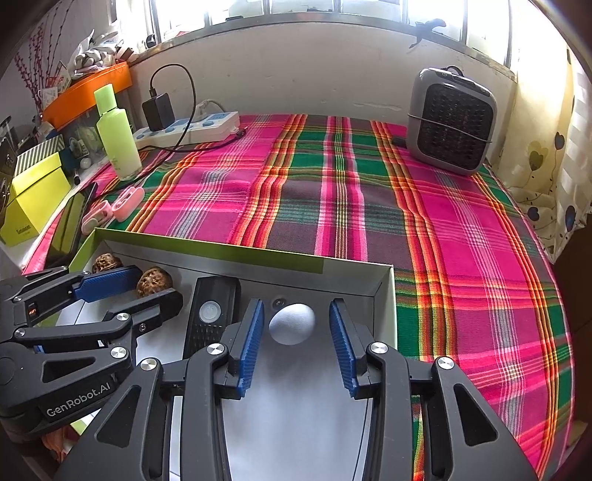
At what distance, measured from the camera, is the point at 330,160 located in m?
0.251

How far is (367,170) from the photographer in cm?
23.7

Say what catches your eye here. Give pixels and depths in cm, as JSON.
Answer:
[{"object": "shallow green-rimmed box", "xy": [221, 249], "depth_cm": 12.9}, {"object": "round button", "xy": [210, 315], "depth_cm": 11.2}, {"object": "white ball", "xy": [292, 324], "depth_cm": 11.0}]

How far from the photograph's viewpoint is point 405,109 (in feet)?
1.240

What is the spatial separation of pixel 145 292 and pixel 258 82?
46.8 centimetres

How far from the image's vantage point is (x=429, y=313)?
0.128 metres

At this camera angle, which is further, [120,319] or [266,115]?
[266,115]

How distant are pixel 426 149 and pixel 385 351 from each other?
263mm

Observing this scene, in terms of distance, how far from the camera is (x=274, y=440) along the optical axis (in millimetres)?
87

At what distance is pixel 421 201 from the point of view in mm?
201

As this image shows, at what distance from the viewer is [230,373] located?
0.069 m

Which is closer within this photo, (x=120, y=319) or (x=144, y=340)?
(x=120, y=319)

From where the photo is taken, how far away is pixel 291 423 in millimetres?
93

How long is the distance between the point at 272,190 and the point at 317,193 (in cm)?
4.3

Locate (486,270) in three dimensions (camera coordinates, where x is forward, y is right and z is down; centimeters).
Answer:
(14.5, 16.8, 1.9)

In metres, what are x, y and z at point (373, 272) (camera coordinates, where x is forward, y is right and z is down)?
(0.119, 0.044, 0.013)

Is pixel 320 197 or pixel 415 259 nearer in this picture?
pixel 415 259

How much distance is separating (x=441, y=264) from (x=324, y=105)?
16.25 inches
